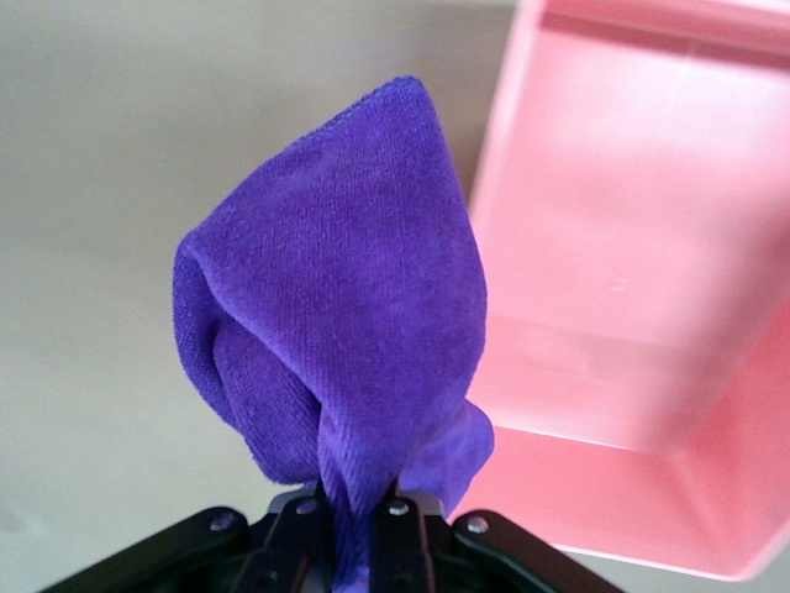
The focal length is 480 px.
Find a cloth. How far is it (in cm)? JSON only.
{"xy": [330, 284], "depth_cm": 12.6}
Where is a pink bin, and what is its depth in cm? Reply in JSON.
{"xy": [632, 197], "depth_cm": 29.6}
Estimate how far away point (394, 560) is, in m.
0.09
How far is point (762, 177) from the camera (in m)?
0.28
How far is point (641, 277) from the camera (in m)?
0.32
